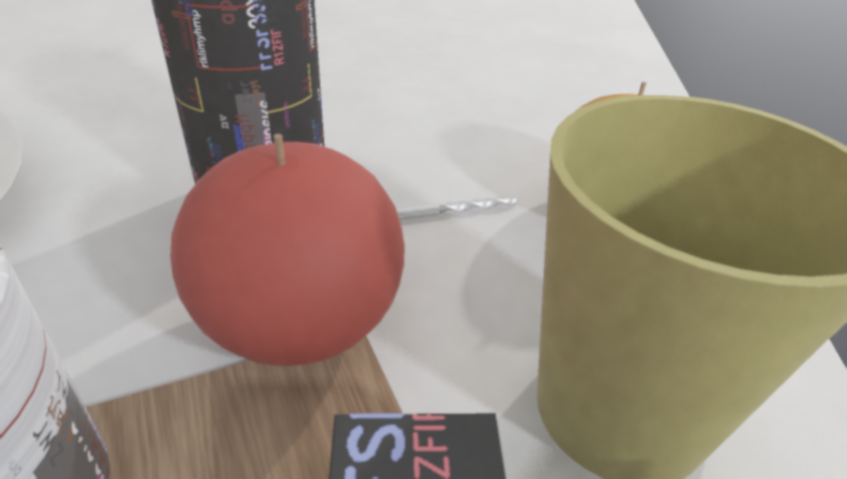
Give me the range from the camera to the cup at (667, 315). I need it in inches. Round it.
5 inches
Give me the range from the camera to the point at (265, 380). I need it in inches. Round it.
9 inches
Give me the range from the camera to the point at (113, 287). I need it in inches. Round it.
10 inches
